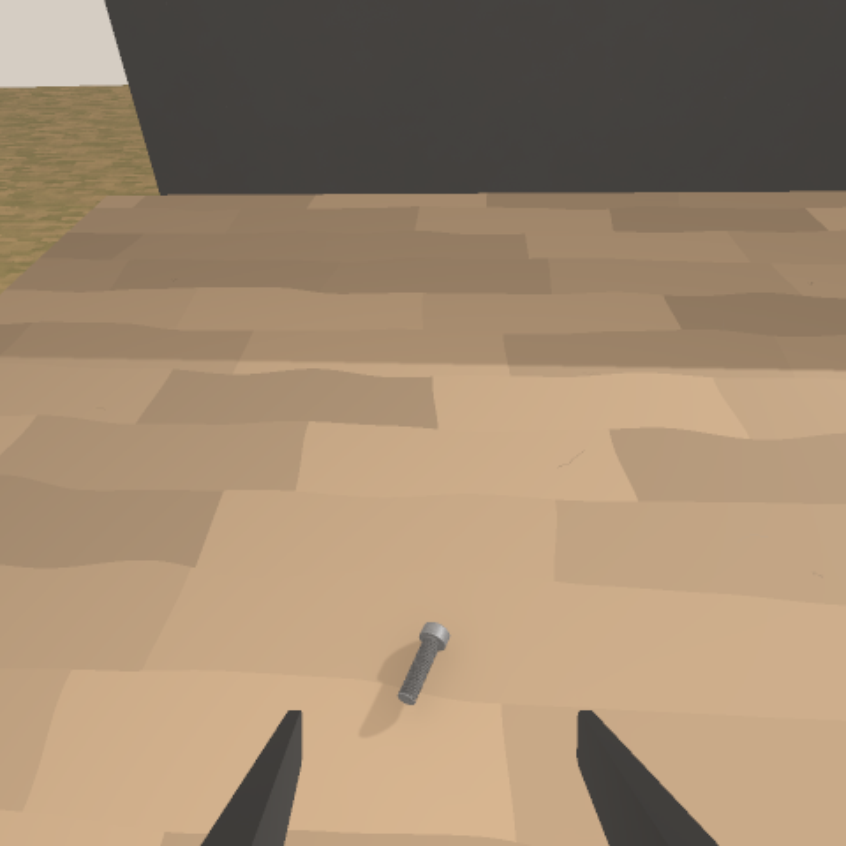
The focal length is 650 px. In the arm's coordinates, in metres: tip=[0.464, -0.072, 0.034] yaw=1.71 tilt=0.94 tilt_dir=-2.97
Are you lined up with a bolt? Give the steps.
Bolt: pixel (423, 660)
Going straight down, the gripper lands at: (440, 793)
Offset right in the image ≈ -0.004 m
Offset up in the image ≈ 0.036 m
Image right, in the arm's axes = (cos(yaw), sin(yaw)) = (cos(1.71), sin(1.71)) = (-0.139, 0.990)
Image up, in the arm's axes = (-sin(yaw), cos(yaw)) = (-0.990, -0.139)
Move = offset right × image right + offset up × image up = -0.004 × (-0.139, 0.990) + 0.036 × (-0.990, -0.139) = (-0.035, -0.009) m
New position = tip + move = (0.464, -0.072) + (-0.035, -0.009) = (0.429, -0.081) m
Length of the move = √((-0.035)² + (-0.009)²) = 0.036 m
Lined up (within 0.02 m)? 0.036 ≥ 0.02, so no
